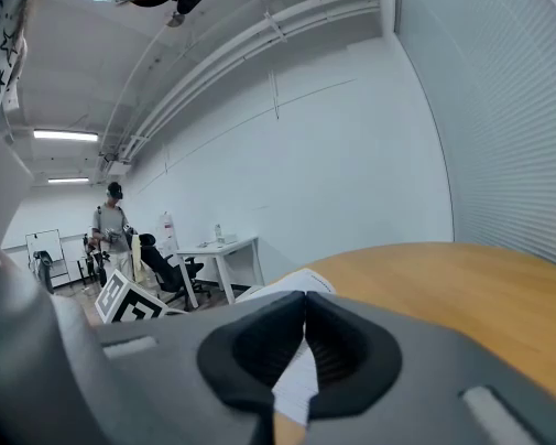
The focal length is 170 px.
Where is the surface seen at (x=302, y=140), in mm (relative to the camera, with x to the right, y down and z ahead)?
(234, -850, 1581)

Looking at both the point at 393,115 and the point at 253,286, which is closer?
the point at 393,115

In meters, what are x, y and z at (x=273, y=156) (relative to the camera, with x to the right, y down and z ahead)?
(-0.062, -0.729, 1.775)

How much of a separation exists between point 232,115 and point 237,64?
66.3 cm

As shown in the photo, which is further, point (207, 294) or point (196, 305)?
point (207, 294)

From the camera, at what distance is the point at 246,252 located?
7.059 feet

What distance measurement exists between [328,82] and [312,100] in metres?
0.275

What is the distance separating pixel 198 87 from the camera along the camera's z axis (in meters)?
1.761

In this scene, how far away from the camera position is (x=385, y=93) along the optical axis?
107.7cm

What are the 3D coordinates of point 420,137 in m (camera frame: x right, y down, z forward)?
(1.212, -0.736, 1.005)

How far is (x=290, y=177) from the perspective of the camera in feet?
5.620

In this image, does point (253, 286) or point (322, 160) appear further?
point (253, 286)

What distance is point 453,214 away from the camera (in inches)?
30.52

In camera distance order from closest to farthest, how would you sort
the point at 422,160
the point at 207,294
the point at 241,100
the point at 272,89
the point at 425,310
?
the point at 425,310 → the point at 422,160 → the point at 272,89 → the point at 241,100 → the point at 207,294

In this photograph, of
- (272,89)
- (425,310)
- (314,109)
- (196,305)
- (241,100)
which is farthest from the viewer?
(196,305)

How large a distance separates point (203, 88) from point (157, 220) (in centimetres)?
255.6

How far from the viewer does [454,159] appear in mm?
642

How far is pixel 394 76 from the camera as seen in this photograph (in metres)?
0.989

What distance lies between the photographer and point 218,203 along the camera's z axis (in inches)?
91.23

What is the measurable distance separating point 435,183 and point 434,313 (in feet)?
4.269

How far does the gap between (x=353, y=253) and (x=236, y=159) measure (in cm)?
185.2

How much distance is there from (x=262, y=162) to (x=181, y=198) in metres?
1.847

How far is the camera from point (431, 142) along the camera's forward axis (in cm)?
89.8
